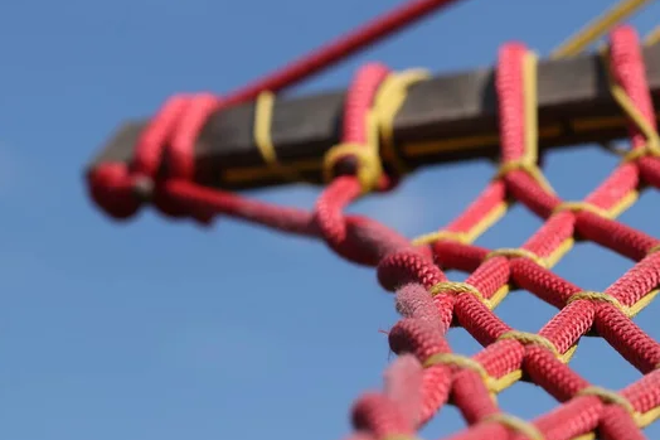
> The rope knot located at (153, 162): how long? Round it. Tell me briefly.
Looks like 0.07 meters.
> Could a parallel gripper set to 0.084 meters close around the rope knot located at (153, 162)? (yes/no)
yes
